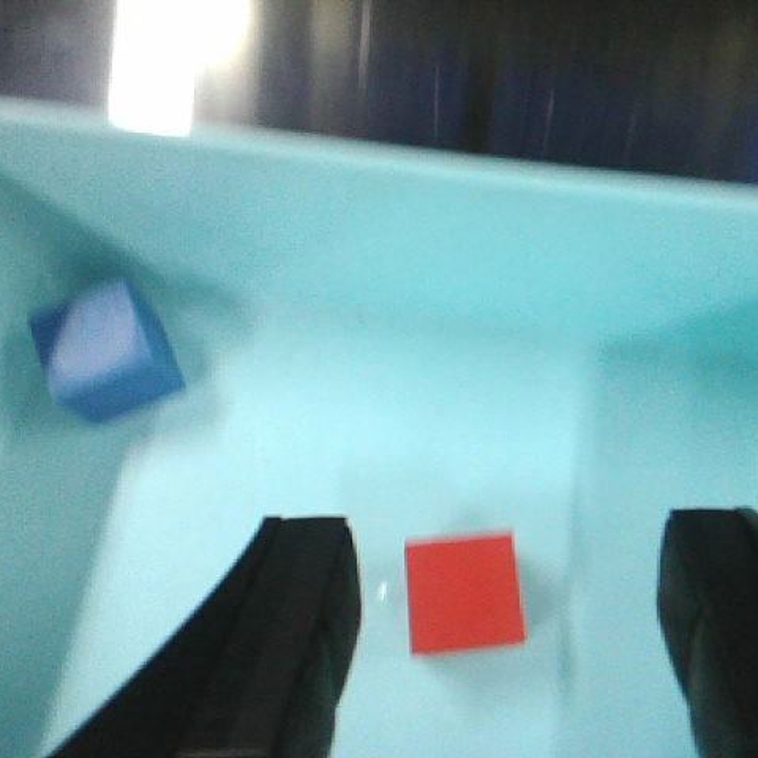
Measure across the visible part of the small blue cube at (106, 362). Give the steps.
True span ≈ 4.4 cm
Endpoints: (80, 296), (126, 410)
Apparent span = sqrt((126 - 80)^2 + (410 - 296)^2) = 123 px
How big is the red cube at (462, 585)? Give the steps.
True span ≈ 3.3 cm
Endpoints: (458, 537), (469, 647)
Apparent span = sqrt((469 - 458)^2 + (647 - 537)^2) = 111 px
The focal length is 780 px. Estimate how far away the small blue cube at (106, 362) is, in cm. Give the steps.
Depth = focal length * true span / apparent span = 780 * 4.4 / 123 = 27.9 cm
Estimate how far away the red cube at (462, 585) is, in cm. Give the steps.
Depth = focal length * true span / apparent span = 780 * 3.3 / 111 = 23.2 cm
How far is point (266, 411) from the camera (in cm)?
29.8
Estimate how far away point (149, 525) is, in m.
0.281
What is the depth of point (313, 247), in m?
0.272
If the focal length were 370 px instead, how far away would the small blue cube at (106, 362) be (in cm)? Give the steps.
Depth = focal length * true span / apparent span = 370 * 4.4 / 123 = 13.2 cm
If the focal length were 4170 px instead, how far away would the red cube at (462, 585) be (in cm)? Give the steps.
Depth = focal length * true span / apparent span = 4170 * 3.3 / 111 = 124.0 cm
